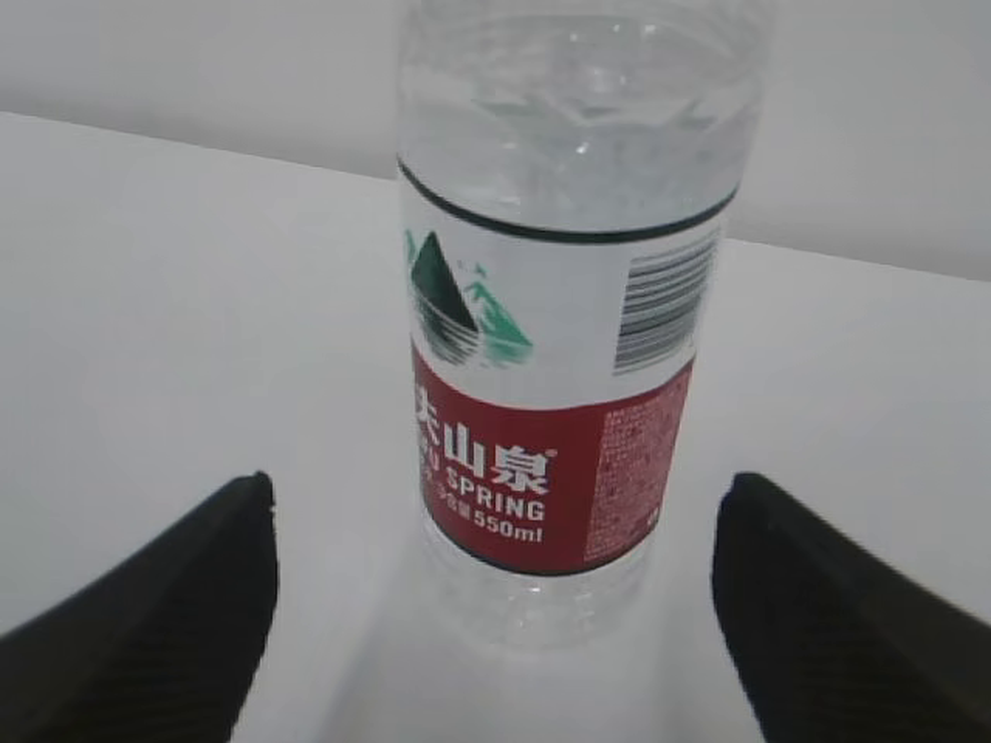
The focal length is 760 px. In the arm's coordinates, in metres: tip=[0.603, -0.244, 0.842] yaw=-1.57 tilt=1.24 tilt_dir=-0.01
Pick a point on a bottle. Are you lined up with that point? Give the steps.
Bottle: at (558, 310)
Going straight down, the gripper lands at: (473, 724)
Offset right in the image ≈ 0.011 m
Offset up in the image ≈ 0.027 m
Image right, in the arm's axes = (cos(yaw), sin(yaw)) = (cos(-1.57), sin(-1.57)) = (0.001, -1.000)
Image up, in the arm's axes = (-sin(yaw), cos(yaw)) = (1.000, 0.001)
Move = offset right × image right + offset up × image up = 0.011 × (0.001, -1.000) + 0.027 × (1.000, 0.001) = (0.027, -0.011) m
New position = tip + move = (0.603, -0.244) + (0.027, -0.011) = (0.630, -0.255) m
Distance to move = √(0.027² + (-0.011)²) = 0.029 m
Lined up (within 0.02 m)? 0.029 ≥ 0.02, so no
